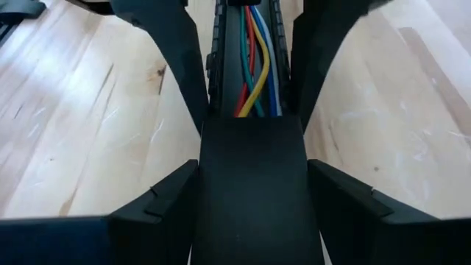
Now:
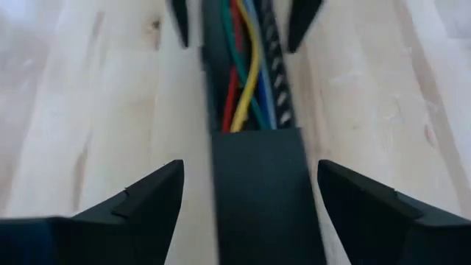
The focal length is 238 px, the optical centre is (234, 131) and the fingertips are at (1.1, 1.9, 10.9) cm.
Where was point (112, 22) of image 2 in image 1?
[121, 73]
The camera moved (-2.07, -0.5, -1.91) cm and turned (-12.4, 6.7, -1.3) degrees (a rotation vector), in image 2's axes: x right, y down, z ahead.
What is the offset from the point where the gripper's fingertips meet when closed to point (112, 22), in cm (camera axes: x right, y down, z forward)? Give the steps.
In image 1: (121, 73)
Lens distortion: small
Corrected for the turn = (121, 73) rotated by (12.4, -6.7, 1.3) degrees = (75, 4)
Parallax in x = 75 − 112 = -37 px
Pixels from centre = 75 − 234 = -159 px
Depth = (focal length × move right − pixels from centre × move ahead) ÷ parallax = (238 × (-2.07) − (-159) × (-1.91)) ÷ (-37) = (-492.66 − 303.69) ÷ (-37) = -796.35 ÷ (-37) = 21.5 cm
Right of the camera ≈ -11.1 cm
Down from the camera ≈ -10.0 cm
Offset = (right, down, depth) − fingertips = (-11.1, -10.0, 21.5) − (1.1, 1.9, 10.9) = (-12.2, -11.9, 10.6) cm
Is that point where the fingertips would close? no
